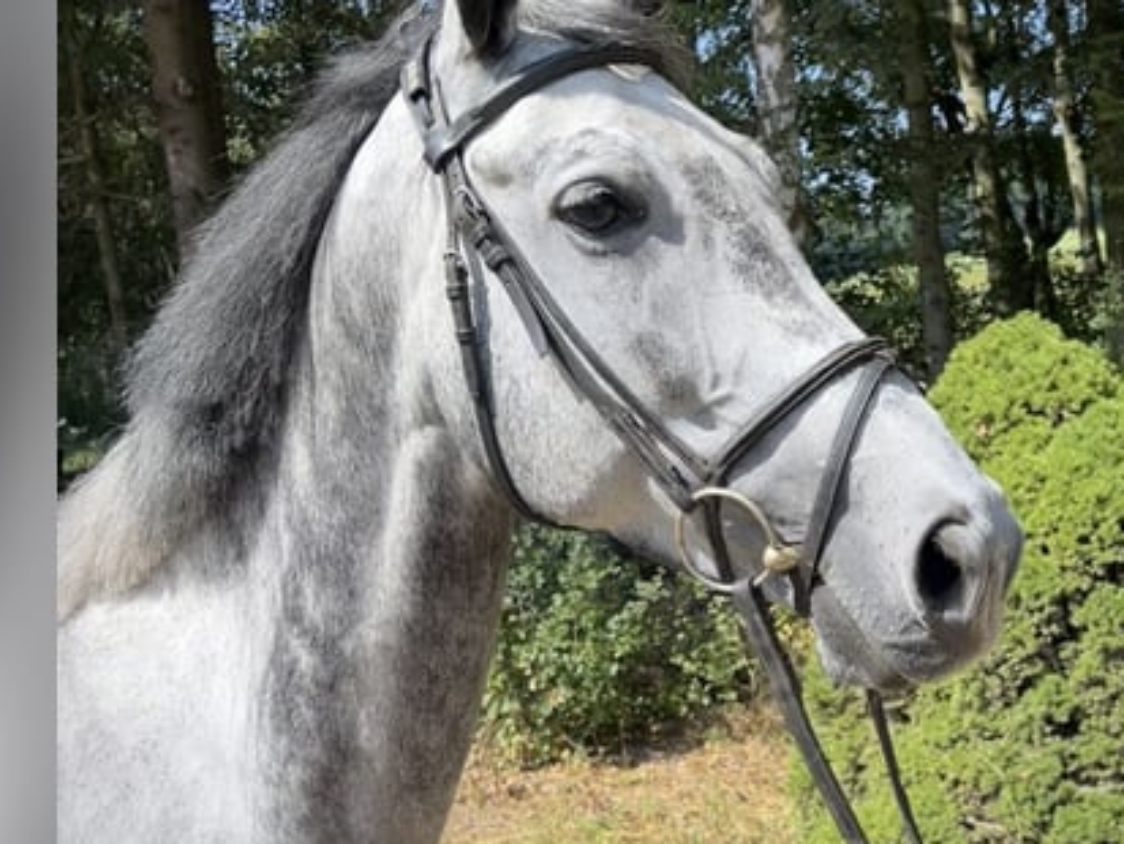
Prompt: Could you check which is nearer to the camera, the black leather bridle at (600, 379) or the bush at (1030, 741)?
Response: the black leather bridle

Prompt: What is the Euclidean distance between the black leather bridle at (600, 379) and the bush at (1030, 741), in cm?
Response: 133.2 cm

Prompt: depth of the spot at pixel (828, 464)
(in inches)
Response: 53.3 in

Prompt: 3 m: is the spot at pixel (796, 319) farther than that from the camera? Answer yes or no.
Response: no

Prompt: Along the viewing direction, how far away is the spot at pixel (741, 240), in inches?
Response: 55.3 in

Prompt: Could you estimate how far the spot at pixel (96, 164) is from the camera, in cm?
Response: 243.4 cm

